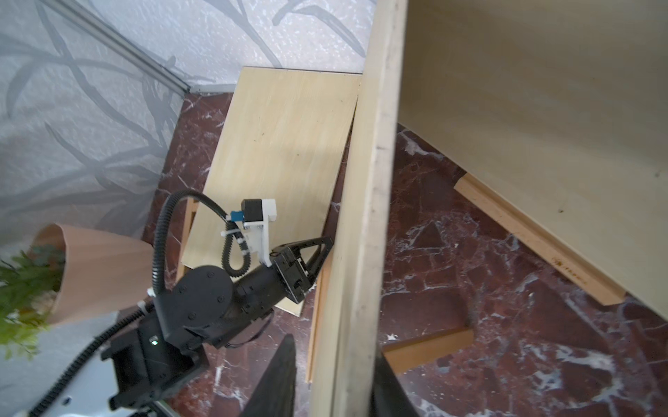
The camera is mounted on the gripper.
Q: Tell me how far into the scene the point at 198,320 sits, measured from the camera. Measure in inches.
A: 8.8 inches.
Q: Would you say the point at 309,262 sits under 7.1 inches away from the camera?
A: No.
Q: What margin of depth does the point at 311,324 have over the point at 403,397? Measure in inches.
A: 14.0 inches.
